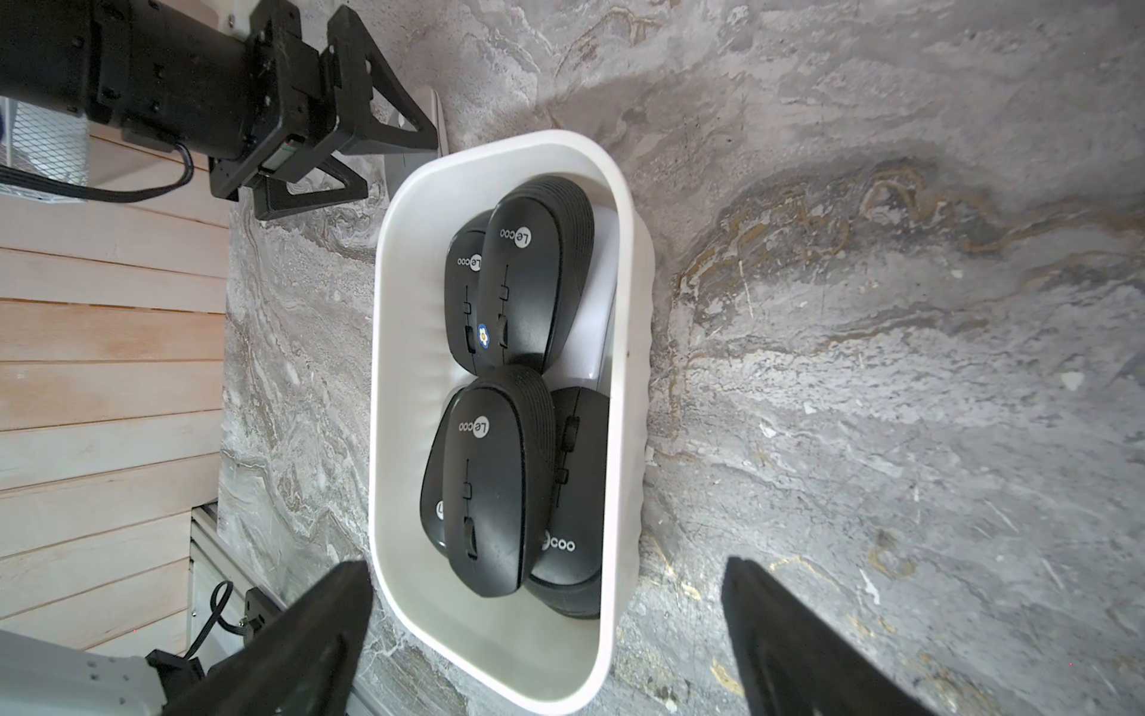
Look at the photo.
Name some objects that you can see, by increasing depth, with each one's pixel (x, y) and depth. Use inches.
1. black computer mouse: [498, 479], 6.8 in
2. black computer mouse: [566, 576], 7.0 in
3. black computer mouse: [537, 250], 7.4 in
4. white plastic bin: [541, 660], 7.8 in
5. black computer mouse: [431, 505], 8.8 in
6. black computer mouse: [464, 260], 9.6 in

